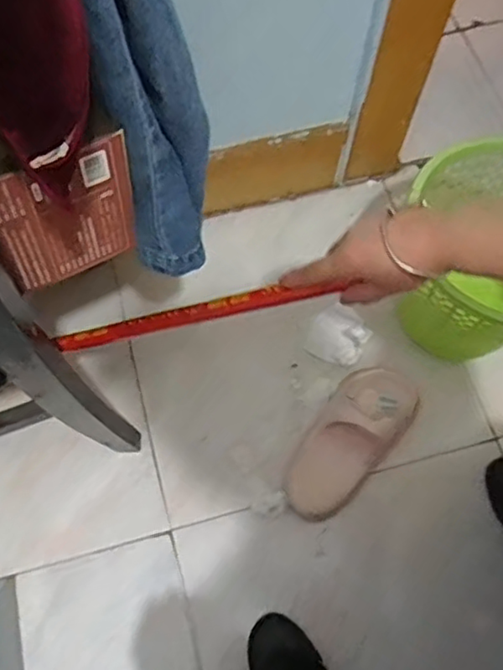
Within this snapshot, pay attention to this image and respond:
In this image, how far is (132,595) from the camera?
0.897 m

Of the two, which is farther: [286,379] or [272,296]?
[286,379]

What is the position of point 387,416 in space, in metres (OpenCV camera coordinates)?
(0.194, 0.116, 0.906)

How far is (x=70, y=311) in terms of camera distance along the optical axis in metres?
1.081

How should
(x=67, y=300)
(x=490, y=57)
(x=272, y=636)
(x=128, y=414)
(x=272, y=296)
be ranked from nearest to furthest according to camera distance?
(x=272, y=296) → (x=272, y=636) → (x=128, y=414) → (x=67, y=300) → (x=490, y=57)

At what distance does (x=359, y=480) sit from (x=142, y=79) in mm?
648

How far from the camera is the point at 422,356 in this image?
100.4 cm

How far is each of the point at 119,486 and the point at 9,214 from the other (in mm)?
582

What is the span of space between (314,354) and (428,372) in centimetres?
17.9

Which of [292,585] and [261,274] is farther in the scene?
[261,274]

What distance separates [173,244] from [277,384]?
0.440 meters

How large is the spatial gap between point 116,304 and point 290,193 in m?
0.370

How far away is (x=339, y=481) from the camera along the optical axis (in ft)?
2.983

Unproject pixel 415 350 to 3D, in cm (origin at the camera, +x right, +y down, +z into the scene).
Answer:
(26.0, 2.4, 100.2)

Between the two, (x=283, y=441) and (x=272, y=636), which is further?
(x=283, y=441)

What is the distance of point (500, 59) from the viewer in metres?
1.392

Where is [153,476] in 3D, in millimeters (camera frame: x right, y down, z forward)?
(-147, 212, 941)

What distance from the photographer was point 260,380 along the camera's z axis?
3.268 ft

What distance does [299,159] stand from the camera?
105.2 centimetres

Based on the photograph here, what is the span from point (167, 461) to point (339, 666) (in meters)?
0.360

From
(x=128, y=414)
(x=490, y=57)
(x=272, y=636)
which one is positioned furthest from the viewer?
(x=490, y=57)

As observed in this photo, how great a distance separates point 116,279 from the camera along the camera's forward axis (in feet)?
3.527

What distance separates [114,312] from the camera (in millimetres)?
1057
